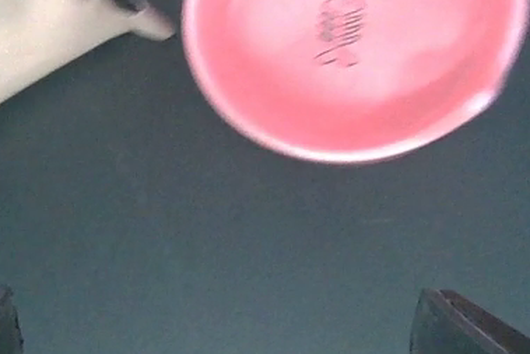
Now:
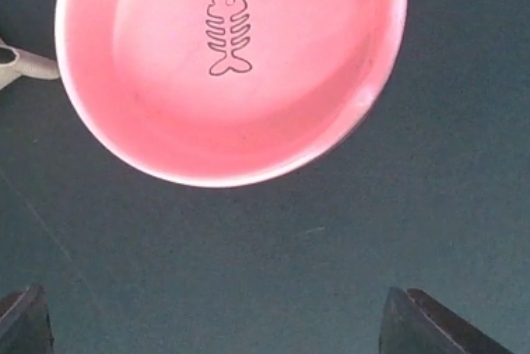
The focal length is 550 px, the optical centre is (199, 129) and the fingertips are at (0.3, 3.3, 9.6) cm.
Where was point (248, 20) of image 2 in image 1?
[362, 19]
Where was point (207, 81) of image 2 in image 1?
[311, 67]
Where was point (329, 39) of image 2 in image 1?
[437, 50]
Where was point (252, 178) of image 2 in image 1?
[344, 156]
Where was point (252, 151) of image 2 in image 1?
[347, 134]
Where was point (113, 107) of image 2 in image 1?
[225, 70]
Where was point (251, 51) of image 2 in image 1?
[359, 47]
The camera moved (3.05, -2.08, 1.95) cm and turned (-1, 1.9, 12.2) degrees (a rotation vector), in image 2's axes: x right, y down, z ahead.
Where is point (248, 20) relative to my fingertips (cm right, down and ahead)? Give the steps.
Same point in image 1: (362, 19)
Lens distortion: small
With the camera's turn undone = (362, 19) rotated by (1, -1.9, -12.2) degrees = (315, -20)
Parallax in x = 315 - 248 = 67 px
Pixels from centre = 315 - 199 = 116 px
Depth = (focal length × move right - pixels from centre × move ahead) / parallax = (550 × 3.05 - 116 × 1.95) / 67 = (1677.5 - 226.2) / 67 = 1451.3 / 67 = 21.7 cm
Right of the camera = (x - centre x) × depth / focal length = (248 - 199) × 21.7 / 550 = 1.9 cm
Down from the camera = (y - centre y) × depth / focal length = (20 - 129) × 21.7 / 550 = -4.3 cm
Offset = (right, down, depth) - fingertips = (1.9, -4.3, 21.7) - (0.3, 3.3, 9.6) = (1.6, -7.6, 12.1) cm
Between the fingers? no
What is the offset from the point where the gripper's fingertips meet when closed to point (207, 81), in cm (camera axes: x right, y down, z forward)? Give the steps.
Same point in image 1: (311, 67)
Lens distortion: small
With the camera's turn undone = (311, 67) rotated by (1, -1.9, -12.2) degrees = (276, 37)
Parallax in x = 276 - 207 = 69 px
Pixels from centre = 276 - 199 = 77 px
Depth = (focal length × move right - pixels from centre × move ahead) / parallax = (550 × 3.05 - 77 × 1.95) / 69 = (1677.5 - 150.15) / 69 = 1527.35 / 69 = 22.1 cm
Right of the camera = (x - centre x) × depth / focal length = (207 - 199) × 22.1 / 550 = 0.3 cm
Down from the camera = (y - centre y) × depth / focal length = (81 - 129) × 22.1 / 550 = -1.9 cm
Offset = (right, down, depth) - fingertips = (0.3, -1.9, 22.1) - (0.3, 3.3, 9.6) = (0.0, -5.2, 12.5) cm
Between the fingers? no
